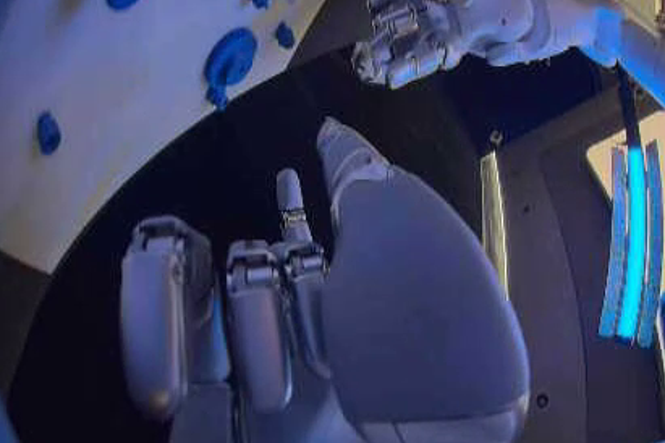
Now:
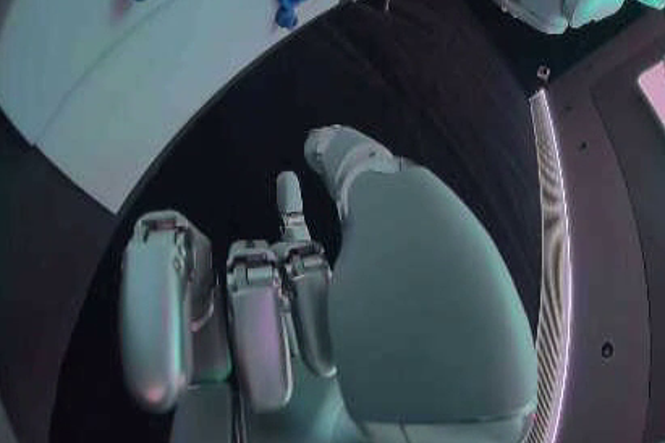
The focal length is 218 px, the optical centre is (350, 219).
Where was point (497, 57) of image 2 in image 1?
[454, 118]
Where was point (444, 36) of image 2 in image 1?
[404, 94]
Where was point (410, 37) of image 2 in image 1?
[369, 92]
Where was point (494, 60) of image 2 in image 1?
[450, 121]
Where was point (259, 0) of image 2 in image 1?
[187, 85]
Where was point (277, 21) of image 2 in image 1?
[208, 99]
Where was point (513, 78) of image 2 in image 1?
[467, 140]
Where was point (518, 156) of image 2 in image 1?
[463, 215]
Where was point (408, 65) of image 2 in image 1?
[363, 120]
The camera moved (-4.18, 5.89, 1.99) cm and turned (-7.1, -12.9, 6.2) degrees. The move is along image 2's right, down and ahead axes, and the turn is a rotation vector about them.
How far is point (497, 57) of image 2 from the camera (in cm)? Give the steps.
Match in image 1: (454, 118)
Lens distortion: too large to triangulate
Estimated depth ≈ 155.6 cm
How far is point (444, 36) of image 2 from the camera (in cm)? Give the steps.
Match in image 1: (404, 94)
Lens distortion: too large to triangulate
Estimated depth ≈ 115.1 cm
